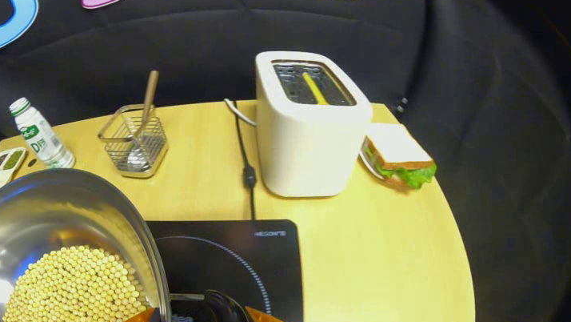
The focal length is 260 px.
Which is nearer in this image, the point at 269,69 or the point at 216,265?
the point at 216,265

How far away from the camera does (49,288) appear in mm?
122

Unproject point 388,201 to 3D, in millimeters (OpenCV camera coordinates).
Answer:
(166, 62, 380)

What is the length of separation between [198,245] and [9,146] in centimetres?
76.6

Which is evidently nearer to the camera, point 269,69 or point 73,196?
point 73,196

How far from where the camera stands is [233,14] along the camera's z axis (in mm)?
523

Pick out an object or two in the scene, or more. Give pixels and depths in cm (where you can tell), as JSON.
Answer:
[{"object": "pot", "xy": [37, 216], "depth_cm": 14.5}, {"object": "black induction cooktop", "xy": [237, 256], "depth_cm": 25.0}, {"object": "white toaster", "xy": [309, 129], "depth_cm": 27.6}, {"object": "sandwich", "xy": [397, 158], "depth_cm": 37.7}, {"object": "wire basket", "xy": [134, 138]}]

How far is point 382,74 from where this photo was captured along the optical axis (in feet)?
2.435

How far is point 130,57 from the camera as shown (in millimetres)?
519

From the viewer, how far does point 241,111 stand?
1.800 feet

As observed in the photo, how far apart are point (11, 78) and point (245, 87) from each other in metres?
0.702

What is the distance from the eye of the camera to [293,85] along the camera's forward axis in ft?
1.226

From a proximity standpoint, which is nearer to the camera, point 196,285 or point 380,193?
point 196,285

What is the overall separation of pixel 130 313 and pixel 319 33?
0.731m

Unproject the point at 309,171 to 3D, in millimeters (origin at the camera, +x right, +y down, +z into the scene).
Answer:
(32, 15, 329)

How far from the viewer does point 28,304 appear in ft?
0.337

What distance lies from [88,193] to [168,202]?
21.8cm

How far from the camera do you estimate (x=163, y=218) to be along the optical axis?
0.334 m
